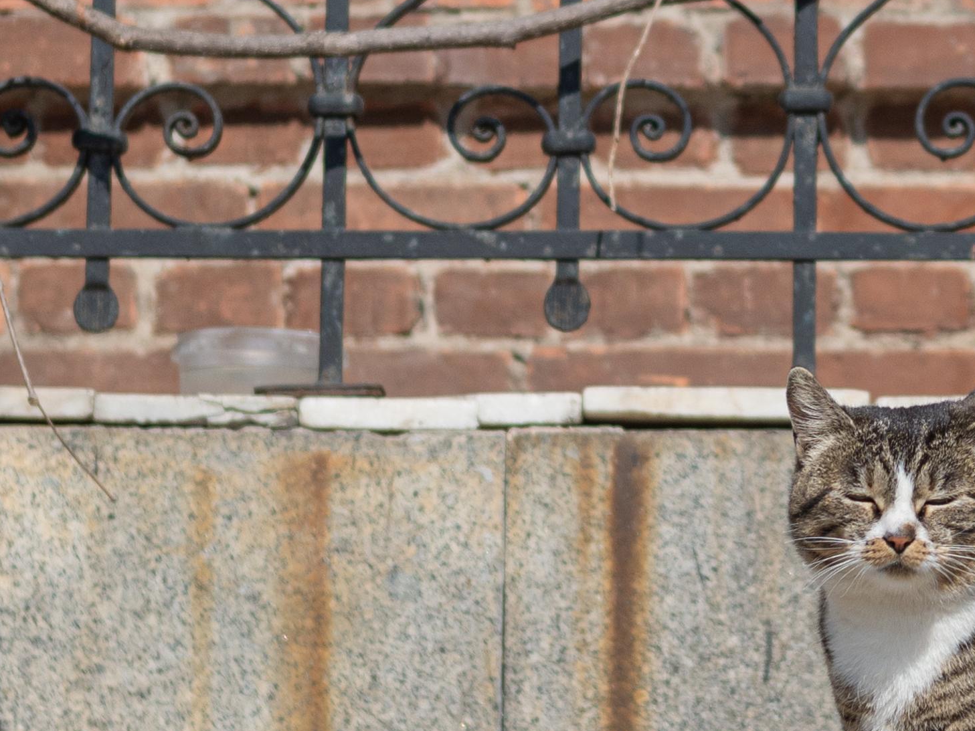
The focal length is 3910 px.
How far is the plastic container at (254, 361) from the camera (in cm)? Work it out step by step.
Edges: (173, 360), (318, 360)
True size ~ 27.2 cm
Apparent size = 318 - 173 = 145 px
Distance from the camera = focal length * true size / apparent size = 3910 * 27.2 / 145 = 733.5 cm
